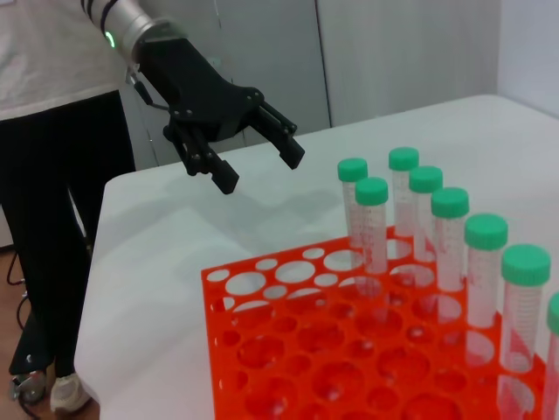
Query: Say the depth of pixel (421, 262). (Unit: cm) Number only.
Result: 36.6
Query: Estimate depth: pixel (342, 360). (Unit: cm) Number only.
Result: 29.6
Query: How far does the rack at (263, 351) lie from the point of view of this shot, in cm? Number only.
Result: 31.8
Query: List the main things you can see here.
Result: Tubes with caps, a rack, a robot arm with a gripper, a white table, part of a person
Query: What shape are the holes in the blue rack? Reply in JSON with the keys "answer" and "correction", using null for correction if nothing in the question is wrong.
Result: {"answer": "round", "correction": "The rack is red, not blue."}
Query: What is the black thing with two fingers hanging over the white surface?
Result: A robot gripper
